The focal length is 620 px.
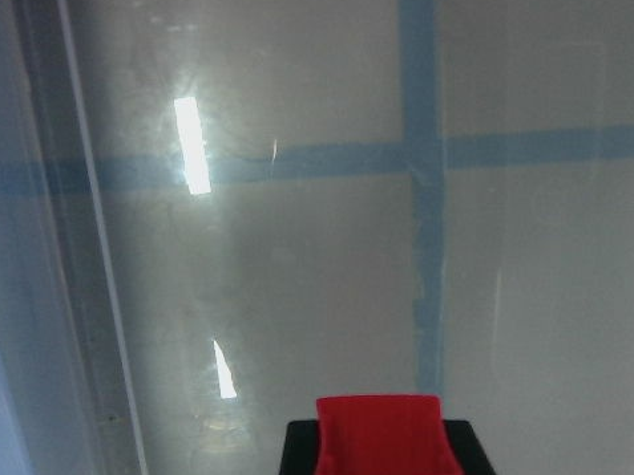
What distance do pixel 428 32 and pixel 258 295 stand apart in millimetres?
94

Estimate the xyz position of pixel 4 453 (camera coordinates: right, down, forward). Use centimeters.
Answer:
(-8.9, 6.1, 17.7)

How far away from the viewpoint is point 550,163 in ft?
0.611

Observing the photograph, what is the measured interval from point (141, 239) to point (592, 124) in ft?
0.461

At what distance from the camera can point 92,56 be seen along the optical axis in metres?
0.172

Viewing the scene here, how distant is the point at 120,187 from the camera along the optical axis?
0.606 feet

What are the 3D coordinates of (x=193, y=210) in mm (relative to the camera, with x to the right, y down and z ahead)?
(-37, -8, 188)

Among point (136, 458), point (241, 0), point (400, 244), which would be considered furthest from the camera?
point (136, 458)

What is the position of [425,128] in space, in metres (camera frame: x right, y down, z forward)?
(0.032, -0.032, 0.182)

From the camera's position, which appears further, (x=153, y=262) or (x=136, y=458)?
(x=136, y=458)

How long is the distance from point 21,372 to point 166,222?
6.0 centimetres

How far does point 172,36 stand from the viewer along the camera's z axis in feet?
0.563

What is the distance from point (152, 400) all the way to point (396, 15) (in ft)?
0.473

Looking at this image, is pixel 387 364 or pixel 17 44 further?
pixel 387 364

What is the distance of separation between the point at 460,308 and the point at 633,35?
3.78 inches

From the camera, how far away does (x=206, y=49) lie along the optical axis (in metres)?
0.173

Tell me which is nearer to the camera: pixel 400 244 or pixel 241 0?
pixel 241 0

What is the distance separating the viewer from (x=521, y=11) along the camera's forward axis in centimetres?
17.2

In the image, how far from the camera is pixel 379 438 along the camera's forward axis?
0.142 metres

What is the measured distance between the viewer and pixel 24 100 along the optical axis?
0.177 meters

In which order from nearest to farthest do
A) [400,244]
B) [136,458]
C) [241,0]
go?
1. [241,0]
2. [400,244]
3. [136,458]

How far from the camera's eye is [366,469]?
138mm
